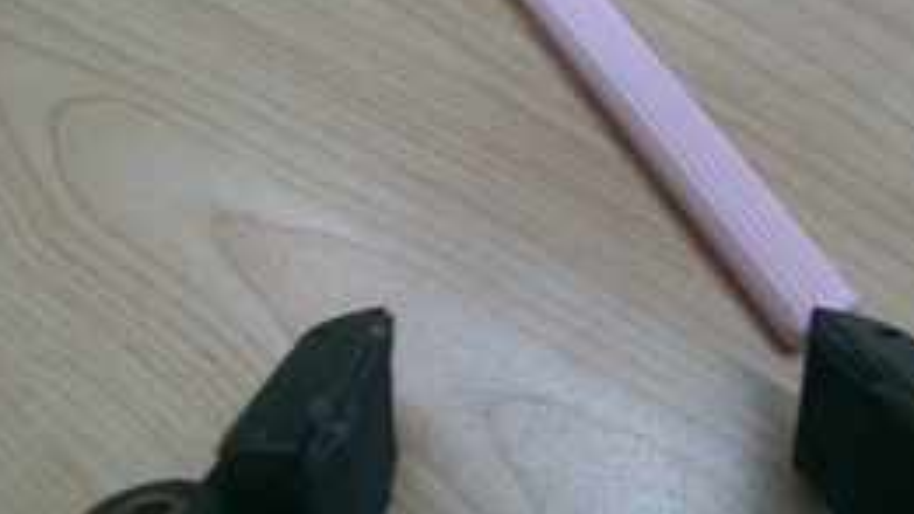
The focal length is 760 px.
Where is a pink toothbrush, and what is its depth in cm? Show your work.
Pixel: (656, 113)
Edge pixels: (623, 129), (678, 86)
Size in pixels = √((678 − 623)² + (129 − 86)²) = 70 px
Real size ≈ 1.2 cm
Depth = focal length × real size / size in pixels = 760 × 1.2 / 70 = 13.0 cm
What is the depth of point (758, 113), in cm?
13.7
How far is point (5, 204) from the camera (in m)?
0.130
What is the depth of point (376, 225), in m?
0.127
